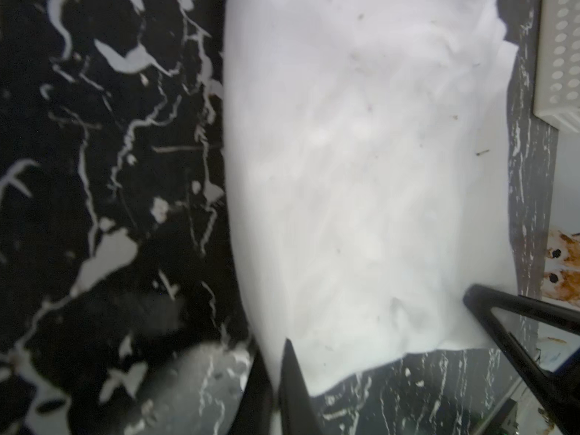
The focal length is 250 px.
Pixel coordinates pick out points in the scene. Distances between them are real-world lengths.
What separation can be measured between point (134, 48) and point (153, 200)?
0.047m

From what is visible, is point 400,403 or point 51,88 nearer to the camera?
point 51,88

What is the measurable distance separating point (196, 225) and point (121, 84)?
0.051 meters

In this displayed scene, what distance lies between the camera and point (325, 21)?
0.324 feet

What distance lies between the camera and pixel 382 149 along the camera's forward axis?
122 mm

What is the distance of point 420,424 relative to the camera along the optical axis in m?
0.239

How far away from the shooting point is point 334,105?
0.103 metres

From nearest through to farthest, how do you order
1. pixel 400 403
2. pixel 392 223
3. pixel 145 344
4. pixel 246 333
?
pixel 145 344 < pixel 246 333 < pixel 392 223 < pixel 400 403

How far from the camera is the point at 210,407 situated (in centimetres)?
10.7

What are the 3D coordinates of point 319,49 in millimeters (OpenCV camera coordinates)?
(12, -63, 99)

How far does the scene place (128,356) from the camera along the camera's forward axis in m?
0.086

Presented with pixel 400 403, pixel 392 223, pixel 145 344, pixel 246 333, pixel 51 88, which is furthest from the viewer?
pixel 400 403

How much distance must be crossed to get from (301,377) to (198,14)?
0.399ft

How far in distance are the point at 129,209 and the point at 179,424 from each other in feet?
0.273

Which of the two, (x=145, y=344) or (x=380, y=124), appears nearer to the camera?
(x=145, y=344)

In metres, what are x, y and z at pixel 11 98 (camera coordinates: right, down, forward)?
(-0.076, -0.030, 0.062)

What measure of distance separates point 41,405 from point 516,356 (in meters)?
0.238

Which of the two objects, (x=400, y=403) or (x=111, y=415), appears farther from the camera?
(x=400, y=403)

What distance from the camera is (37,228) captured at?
2.68 inches

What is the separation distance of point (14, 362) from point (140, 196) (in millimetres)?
56

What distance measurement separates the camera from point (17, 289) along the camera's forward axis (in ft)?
0.218

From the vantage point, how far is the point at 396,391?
20.4 centimetres

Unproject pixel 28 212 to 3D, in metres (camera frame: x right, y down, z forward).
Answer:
(-0.075, -0.001, 0.066)
